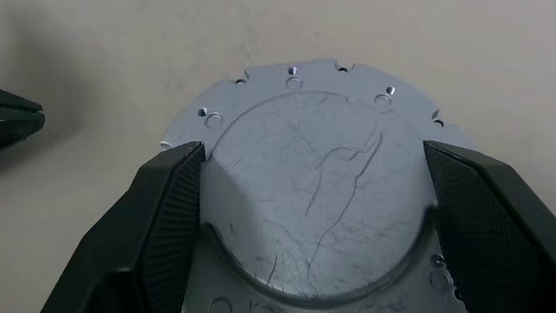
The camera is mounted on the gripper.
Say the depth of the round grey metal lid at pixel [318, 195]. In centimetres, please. 9.2
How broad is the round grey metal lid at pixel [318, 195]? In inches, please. 2.7
